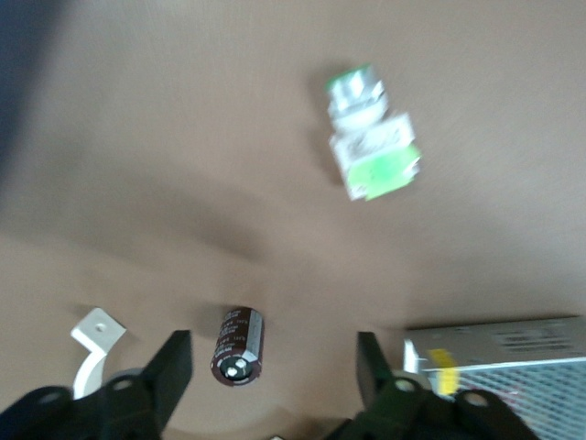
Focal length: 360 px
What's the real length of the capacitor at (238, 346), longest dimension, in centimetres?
4.9 cm
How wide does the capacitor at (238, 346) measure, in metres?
0.028 m
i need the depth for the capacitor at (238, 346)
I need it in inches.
8.1 in
